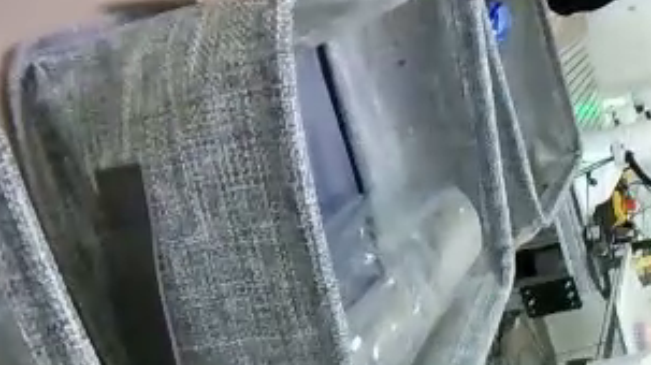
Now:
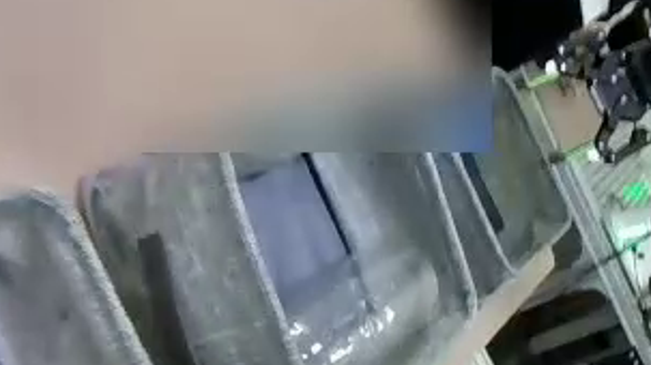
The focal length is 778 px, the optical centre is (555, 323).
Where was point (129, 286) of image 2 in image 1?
[77, 246]
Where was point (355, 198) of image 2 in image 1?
[375, 108]
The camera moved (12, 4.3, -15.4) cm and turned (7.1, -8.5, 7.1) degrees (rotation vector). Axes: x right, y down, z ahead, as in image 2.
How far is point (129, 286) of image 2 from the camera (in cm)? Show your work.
In image 1: (77, 246)
Lens distortion: too large to triangulate
Depth: about 41.9 cm
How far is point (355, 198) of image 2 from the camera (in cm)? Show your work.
In image 1: (375, 108)
Lens distortion: too large to triangulate
Depth: about 66.0 cm
